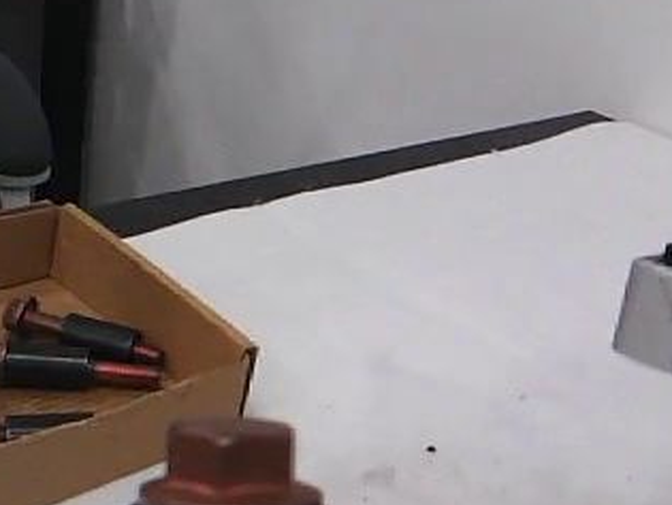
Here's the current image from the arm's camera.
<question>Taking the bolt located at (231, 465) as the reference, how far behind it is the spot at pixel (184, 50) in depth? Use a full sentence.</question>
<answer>The range offset of the spot at pixel (184, 50) beyond the bolt located at (231, 465) is 47 inches.</answer>
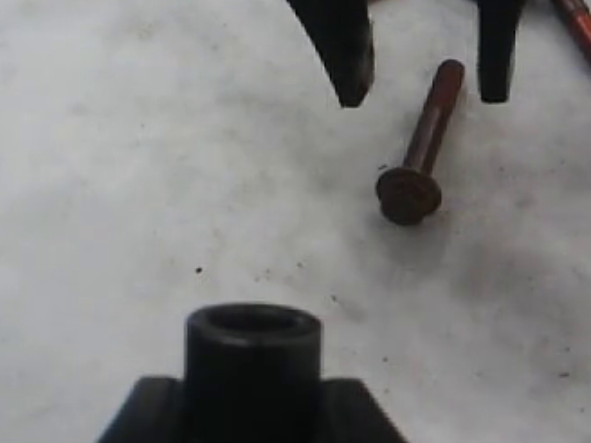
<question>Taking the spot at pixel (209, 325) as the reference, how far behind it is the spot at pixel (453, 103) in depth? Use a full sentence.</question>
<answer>The range offset of the spot at pixel (453, 103) beyond the spot at pixel (209, 325) is 8 inches.</answer>
